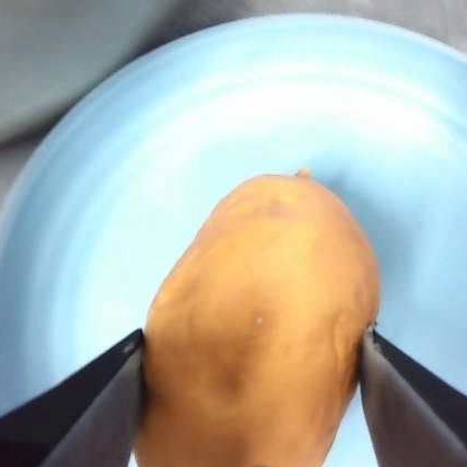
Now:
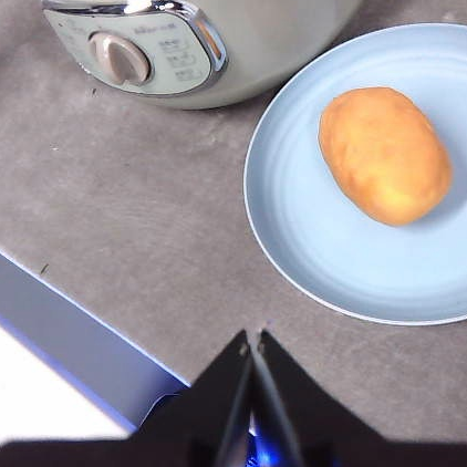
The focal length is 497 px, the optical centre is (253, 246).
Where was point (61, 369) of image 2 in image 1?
out of view
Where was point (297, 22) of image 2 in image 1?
[48, 15]
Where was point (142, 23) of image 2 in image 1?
out of view
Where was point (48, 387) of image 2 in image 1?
out of view
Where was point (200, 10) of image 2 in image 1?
out of view
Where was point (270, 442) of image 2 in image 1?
on the gripper
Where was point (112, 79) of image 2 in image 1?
out of view
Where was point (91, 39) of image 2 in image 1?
out of view
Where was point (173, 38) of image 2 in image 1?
out of view
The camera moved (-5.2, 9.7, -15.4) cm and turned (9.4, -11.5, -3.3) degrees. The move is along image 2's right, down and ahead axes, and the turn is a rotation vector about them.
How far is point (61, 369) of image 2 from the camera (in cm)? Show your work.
Same point in image 1: out of view, so can't triangulate
Depth ~ 35.2 cm
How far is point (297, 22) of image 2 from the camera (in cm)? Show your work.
Same point in image 1: (48, 15)
Lens distortion: small
Without the rotation = (48, 15) rotated by (-9.4, 11.5, 3.3) degrees = (175, 110)
Disparity in x = 175 - 297 = -122 px
Pixels from centre = 175 - 253 = -78 px
Depth = (focal length * move right - pixels from centre * move ahead) / disparity = (497 * (-5.2) - (-78) * (-15.4)) / (-122) = (-2584.4 - 1201.2) / (-122) = -3785.6 / (-122) = 31.0 cm
